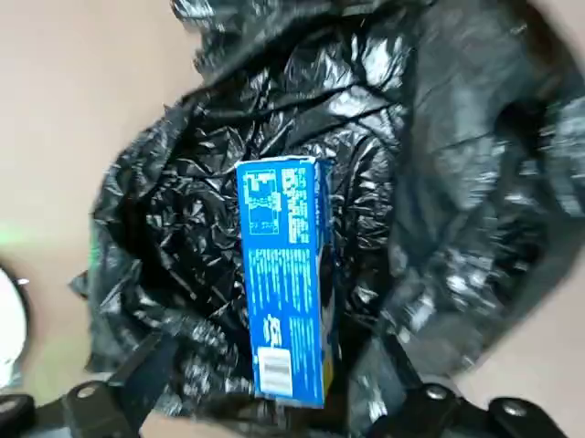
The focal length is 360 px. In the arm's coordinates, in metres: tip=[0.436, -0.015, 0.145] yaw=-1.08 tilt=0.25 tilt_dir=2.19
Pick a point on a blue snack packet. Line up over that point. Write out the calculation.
Blue snack packet: pixel (283, 273)
Spot straight below the gripper: (316, 278)
Offset right in the picture ≈ -0.023 m
Offset up in the picture ≈ 0.002 m
Picture right, in the arm's axes = (cos(yaw), sin(yaw)) = (cos(-1.08), sin(-1.08)) = (0.471, -0.882)
Picture up, in the arm's axes = (-sin(yaw), cos(yaw)) = (0.882, 0.471)
Move = offset right × picture right + offset up × picture up = -0.023 × (0.471, -0.882) + 0.002 × (0.882, 0.471) = (-0.009, 0.021) m
Goal = tip + move = (0.436, -0.015) + (-0.009, 0.021) = (0.427, 0.006) m
Length of the move = √((-0.009)² + 0.021²) = 0.023 m
Lined up to begin with (within 0.02 m)? 0.023 ≥ 0.02, so no
